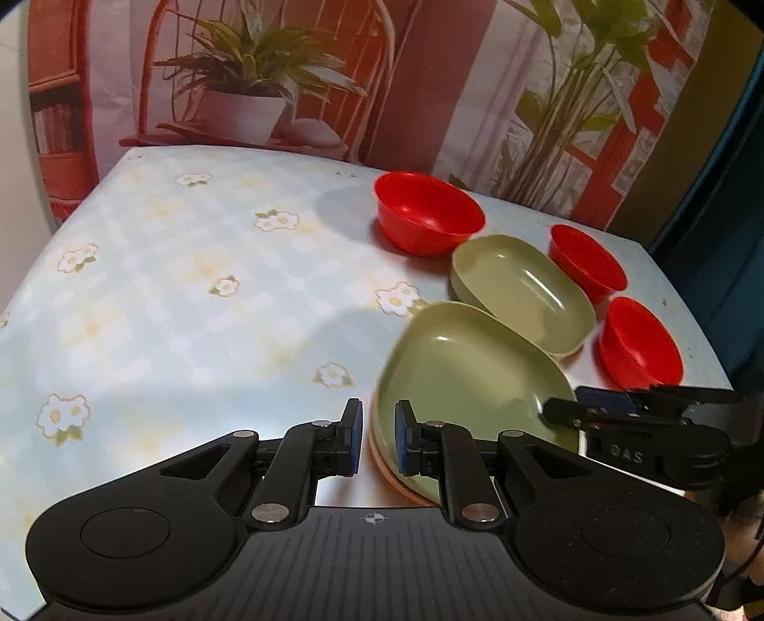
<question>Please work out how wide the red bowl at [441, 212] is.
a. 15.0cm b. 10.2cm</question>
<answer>b</answer>
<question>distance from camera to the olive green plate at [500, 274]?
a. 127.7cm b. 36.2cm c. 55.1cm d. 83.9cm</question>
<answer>b</answer>
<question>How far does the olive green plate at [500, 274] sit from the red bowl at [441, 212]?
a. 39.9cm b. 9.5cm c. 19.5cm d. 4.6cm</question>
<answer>b</answer>
